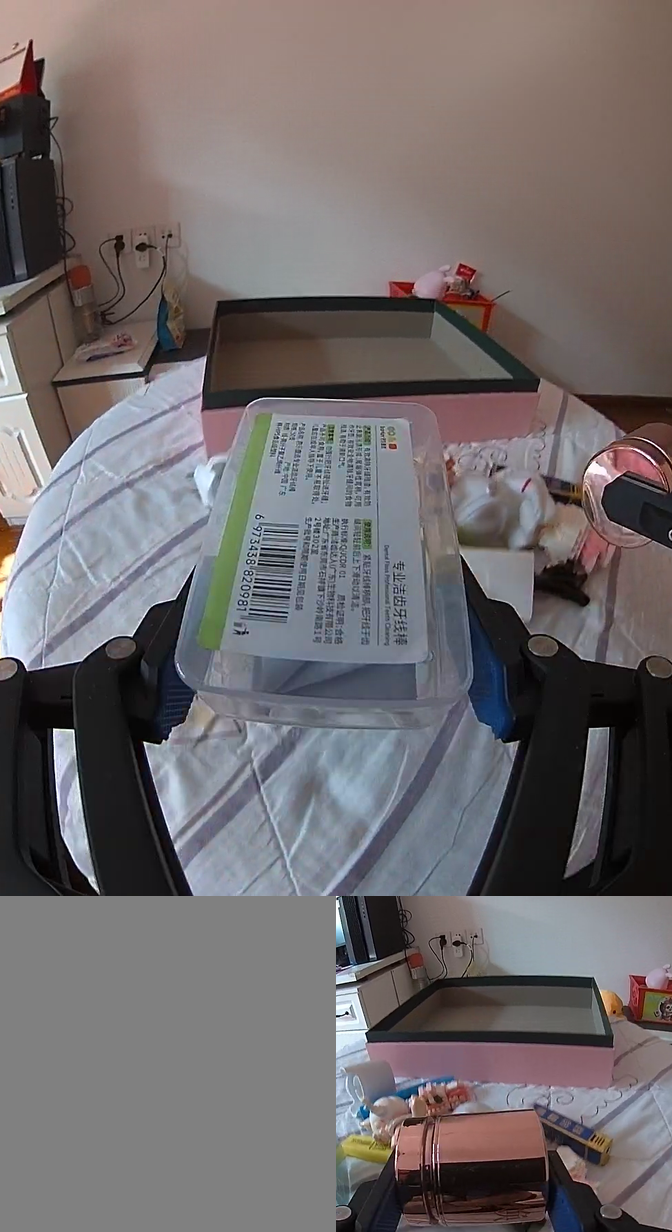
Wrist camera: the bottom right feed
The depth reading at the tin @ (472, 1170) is 9.1 centimeters.
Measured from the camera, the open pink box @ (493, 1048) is 28.8 centimeters away.
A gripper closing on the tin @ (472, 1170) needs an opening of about 5.1 centimeters.
